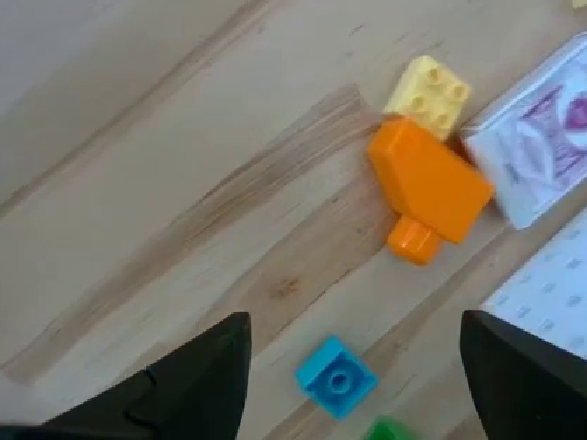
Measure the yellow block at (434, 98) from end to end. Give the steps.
True span ≈ 3.5 cm
Opposite edges: (399, 80), (460, 111)
Span in pixels = √((460 − 399)² + (111 − 80)²) = 68 px
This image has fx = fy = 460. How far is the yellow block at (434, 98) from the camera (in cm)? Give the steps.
Distance = focal length × true span / span in pixels = 460 × 3.5 / 68 = 23.7 cm
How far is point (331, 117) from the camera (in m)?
0.24
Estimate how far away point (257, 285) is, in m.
0.25
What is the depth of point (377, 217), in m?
0.26
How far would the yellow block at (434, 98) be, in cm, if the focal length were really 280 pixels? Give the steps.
Distance = focal length × true span / span in pixels = 280 × 3.5 / 68 = 14.4 cm
